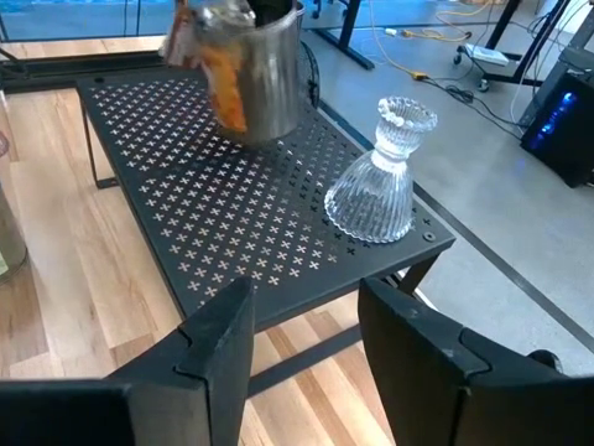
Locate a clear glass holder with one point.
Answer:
(381, 174)

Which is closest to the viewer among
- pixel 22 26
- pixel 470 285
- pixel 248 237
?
pixel 248 237

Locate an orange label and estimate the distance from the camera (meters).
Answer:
[224, 74], 0.289 meters

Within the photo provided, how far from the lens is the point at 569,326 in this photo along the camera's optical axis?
1580mm

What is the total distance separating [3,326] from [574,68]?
2869 millimetres

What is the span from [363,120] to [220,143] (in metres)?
2.226

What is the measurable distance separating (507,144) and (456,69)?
103.6cm

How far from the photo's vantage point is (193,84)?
41.4cm

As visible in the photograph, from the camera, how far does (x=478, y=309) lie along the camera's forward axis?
5.108 feet

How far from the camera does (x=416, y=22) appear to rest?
3.897 meters

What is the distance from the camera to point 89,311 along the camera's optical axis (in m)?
0.355

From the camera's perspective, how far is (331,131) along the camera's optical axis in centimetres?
39.8

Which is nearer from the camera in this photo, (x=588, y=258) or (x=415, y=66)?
(x=588, y=258)

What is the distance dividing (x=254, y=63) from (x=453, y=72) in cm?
340.5

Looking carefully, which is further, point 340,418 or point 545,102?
point 545,102

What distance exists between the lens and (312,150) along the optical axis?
369 mm

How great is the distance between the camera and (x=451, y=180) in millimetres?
2174

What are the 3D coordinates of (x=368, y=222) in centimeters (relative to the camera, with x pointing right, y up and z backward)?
(5.1, 0.0, -29.3)

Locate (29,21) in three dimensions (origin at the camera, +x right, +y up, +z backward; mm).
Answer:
(-1794, 1346, -2558)
